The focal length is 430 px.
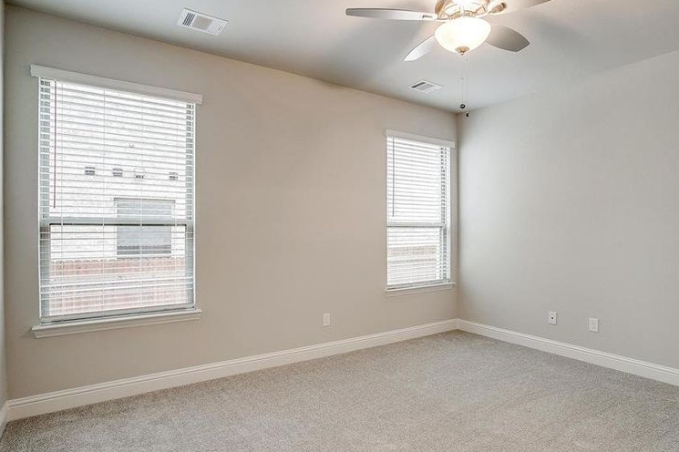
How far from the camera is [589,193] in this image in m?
4.07

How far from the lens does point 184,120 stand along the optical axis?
354 cm

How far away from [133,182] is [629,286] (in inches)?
169

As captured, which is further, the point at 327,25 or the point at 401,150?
the point at 401,150

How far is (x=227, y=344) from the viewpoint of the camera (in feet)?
12.1

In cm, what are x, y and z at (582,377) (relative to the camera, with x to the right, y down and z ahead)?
(209, 130, 358)

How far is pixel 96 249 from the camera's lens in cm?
316

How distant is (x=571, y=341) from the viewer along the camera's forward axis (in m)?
4.17

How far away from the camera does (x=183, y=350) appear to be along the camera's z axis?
11.4ft

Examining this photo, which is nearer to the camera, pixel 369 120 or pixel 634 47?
pixel 634 47

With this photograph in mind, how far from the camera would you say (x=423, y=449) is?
2406mm

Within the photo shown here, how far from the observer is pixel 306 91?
164 inches

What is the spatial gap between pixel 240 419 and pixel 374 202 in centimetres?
262

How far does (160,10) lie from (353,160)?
7.26 ft

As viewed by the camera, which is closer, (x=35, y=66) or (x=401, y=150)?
(x=35, y=66)

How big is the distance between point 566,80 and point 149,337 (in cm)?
442

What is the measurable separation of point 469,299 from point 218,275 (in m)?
3.13

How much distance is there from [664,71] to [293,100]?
10.6 ft

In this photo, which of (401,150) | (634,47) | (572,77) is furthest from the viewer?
(401,150)

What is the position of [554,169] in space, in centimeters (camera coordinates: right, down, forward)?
(222, -59, 436)

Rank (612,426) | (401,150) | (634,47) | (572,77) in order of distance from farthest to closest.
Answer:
(401,150)
(572,77)
(634,47)
(612,426)

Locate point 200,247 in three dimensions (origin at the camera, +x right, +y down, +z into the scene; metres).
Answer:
(-1.15, 0.18, 3.56)

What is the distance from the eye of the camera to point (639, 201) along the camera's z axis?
3.70 metres
